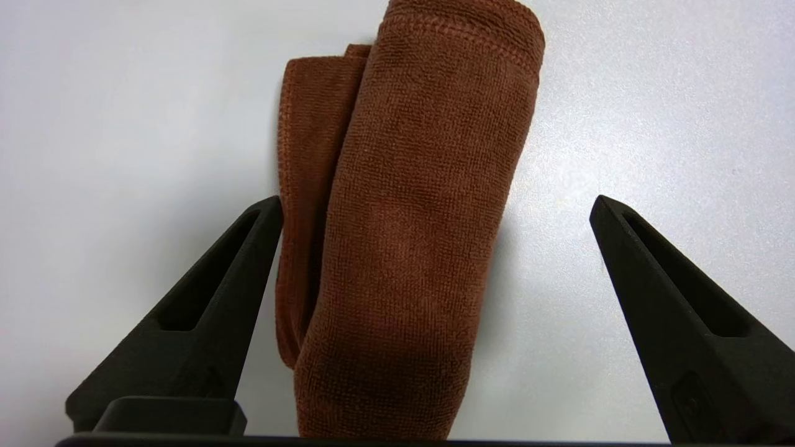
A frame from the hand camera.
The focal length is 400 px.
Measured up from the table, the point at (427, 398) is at 5.1 cm.
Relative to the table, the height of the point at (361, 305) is 5.5 cm.
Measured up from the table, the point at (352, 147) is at 4.7 cm.
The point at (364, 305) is 5.5 cm above the table.
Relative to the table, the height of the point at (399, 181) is 5.1 cm.
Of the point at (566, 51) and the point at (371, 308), the point at (371, 308) is higher.
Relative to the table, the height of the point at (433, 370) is 5.1 cm.
